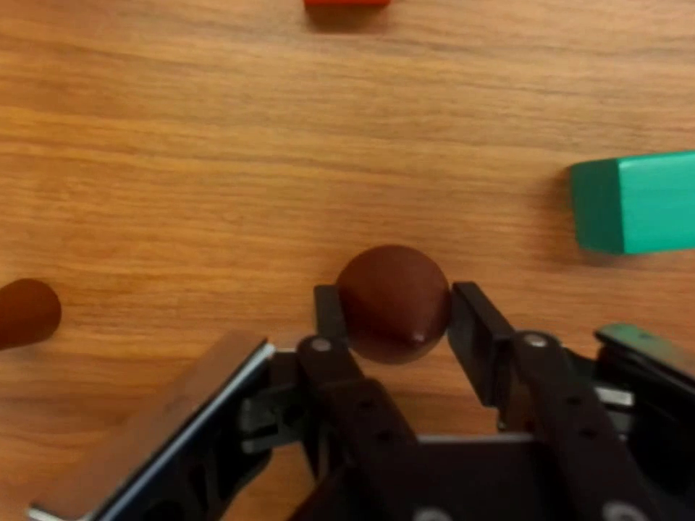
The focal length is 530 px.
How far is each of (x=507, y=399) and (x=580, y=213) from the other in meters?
0.097

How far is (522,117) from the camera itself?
0.656 feet

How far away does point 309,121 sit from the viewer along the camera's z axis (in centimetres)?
19.9

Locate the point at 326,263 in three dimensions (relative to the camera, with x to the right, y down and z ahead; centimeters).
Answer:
(-0.8, 0.1, 20.3)

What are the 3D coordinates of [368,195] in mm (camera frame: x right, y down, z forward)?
(8, -25, 203)

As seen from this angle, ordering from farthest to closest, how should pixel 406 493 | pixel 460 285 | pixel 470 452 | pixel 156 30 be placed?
1. pixel 156 30
2. pixel 460 285
3. pixel 470 452
4. pixel 406 493

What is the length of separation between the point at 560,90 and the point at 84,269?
0.192 m

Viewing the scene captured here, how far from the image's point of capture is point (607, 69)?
0.198 meters

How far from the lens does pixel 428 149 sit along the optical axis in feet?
0.661

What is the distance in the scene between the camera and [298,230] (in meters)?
0.204

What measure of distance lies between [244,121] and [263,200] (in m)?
0.030

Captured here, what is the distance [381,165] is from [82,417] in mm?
157

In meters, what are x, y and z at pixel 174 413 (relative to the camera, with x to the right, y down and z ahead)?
(-0.034, 0.030, 0.101)

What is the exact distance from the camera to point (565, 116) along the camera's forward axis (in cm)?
19.9

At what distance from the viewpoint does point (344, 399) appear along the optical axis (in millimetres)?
100

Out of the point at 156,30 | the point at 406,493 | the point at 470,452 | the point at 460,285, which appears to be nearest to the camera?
the point at 406,493

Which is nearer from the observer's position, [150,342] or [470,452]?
[470,452]

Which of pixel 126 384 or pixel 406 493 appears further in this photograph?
pixel 126 384

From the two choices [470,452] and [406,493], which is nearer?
[406,493]

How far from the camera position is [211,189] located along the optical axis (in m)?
0.202

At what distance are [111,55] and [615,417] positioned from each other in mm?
201

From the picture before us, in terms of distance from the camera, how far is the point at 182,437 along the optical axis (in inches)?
3.67

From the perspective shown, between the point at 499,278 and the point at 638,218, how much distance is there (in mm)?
52
